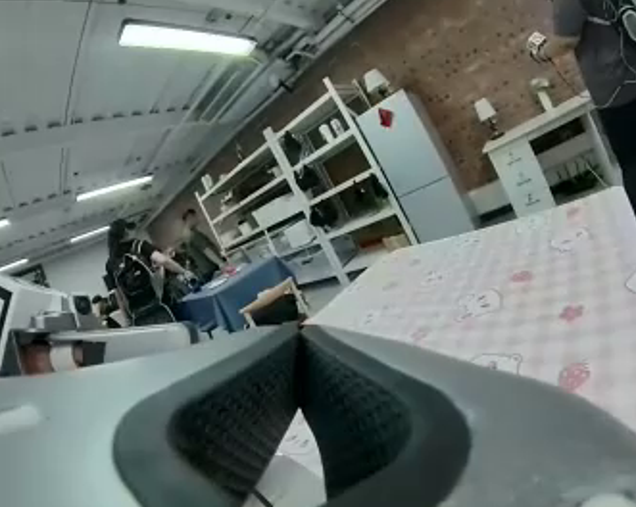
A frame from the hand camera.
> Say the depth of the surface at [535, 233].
~0.58 m
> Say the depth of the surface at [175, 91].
~2.69 m
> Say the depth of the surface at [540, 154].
~2.12 m
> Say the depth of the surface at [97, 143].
~2.80 m
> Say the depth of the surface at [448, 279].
~0.65 m
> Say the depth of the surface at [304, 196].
~3.05 m
